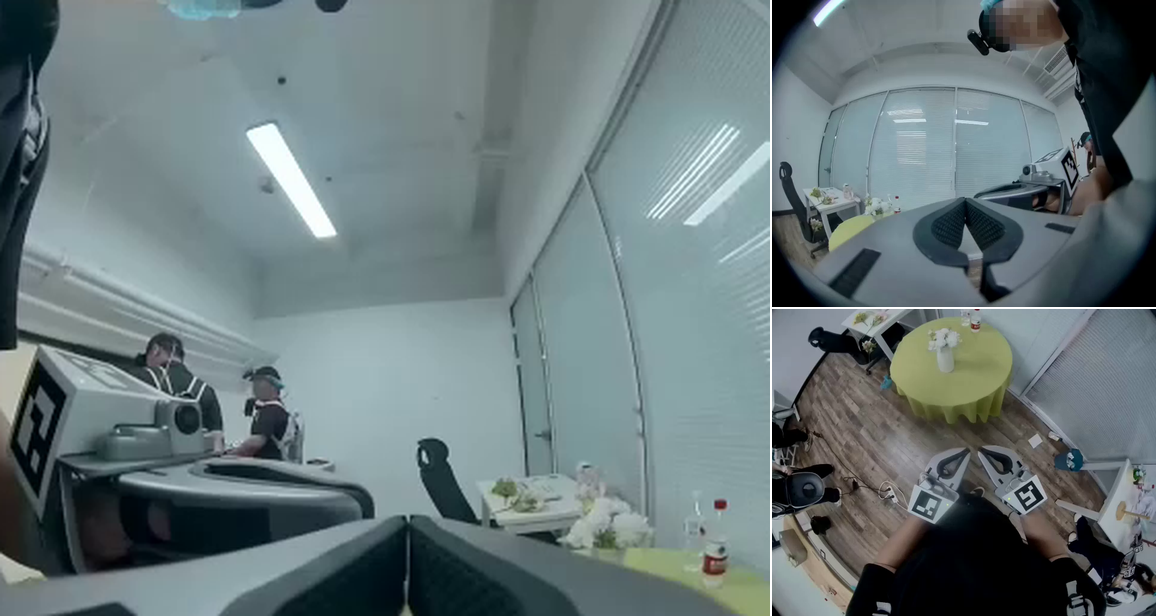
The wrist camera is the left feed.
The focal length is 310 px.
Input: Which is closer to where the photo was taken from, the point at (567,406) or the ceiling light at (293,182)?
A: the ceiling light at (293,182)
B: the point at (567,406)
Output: B
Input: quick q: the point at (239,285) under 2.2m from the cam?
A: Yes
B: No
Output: B
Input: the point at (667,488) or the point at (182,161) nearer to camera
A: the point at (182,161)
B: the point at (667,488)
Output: B
